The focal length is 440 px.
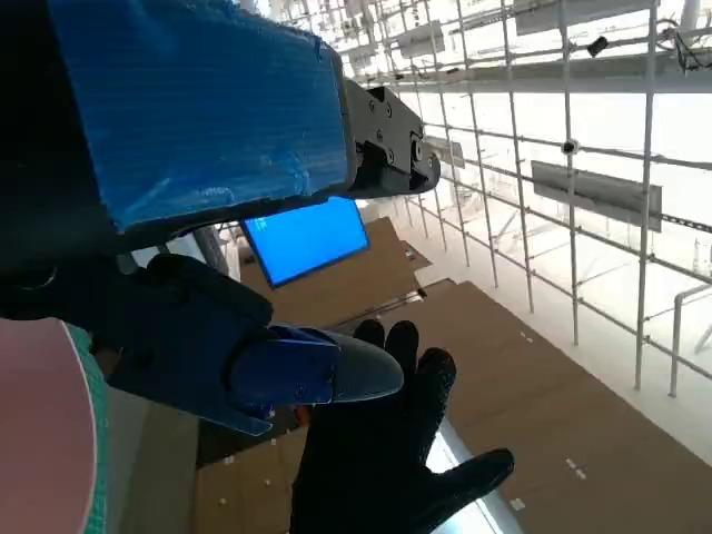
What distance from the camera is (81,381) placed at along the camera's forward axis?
0.282 metres

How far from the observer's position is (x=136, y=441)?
76.41 inches

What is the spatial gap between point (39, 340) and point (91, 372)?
0.767ft

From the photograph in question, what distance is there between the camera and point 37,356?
27.3cm

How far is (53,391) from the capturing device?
0.899ft

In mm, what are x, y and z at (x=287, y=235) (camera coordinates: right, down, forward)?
(-197, -101, 1286)

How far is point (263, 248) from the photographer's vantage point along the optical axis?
1.275m

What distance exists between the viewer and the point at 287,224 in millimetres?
1276

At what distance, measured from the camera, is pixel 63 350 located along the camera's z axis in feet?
0.919

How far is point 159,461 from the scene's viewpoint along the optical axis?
2.040m

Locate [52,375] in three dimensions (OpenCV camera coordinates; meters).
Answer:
(-0.193, 0.068, 0.276)

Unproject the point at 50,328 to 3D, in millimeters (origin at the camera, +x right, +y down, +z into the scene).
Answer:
(-194, 38, 275)

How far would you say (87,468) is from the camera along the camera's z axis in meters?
0.257
